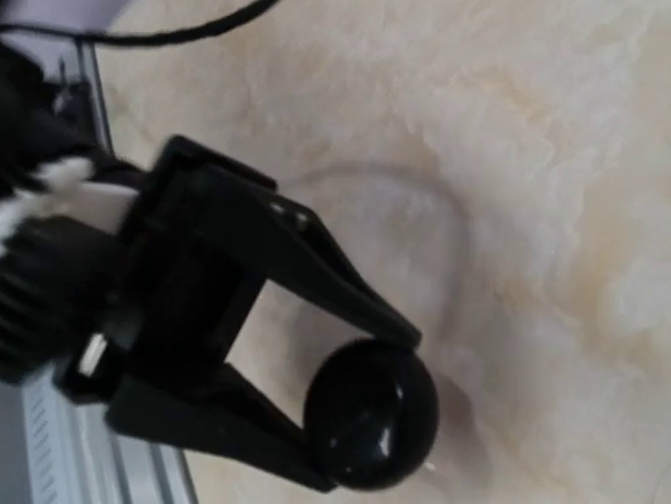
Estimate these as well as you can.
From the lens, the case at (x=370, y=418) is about 19.8 centimeters away.
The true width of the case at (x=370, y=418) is 4.3 centimeters.
